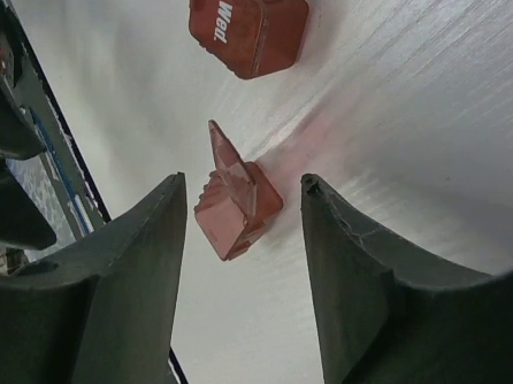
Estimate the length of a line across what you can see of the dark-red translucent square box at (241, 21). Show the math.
Real size ≈ 4.3 cm
Opposite edges: (189, 10), (303, 36)
Size in pixels = √((303 - 189)² + (36 - 10)²) = 117 px
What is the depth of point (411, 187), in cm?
13.6
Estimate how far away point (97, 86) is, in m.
0.325
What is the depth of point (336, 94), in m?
0.150
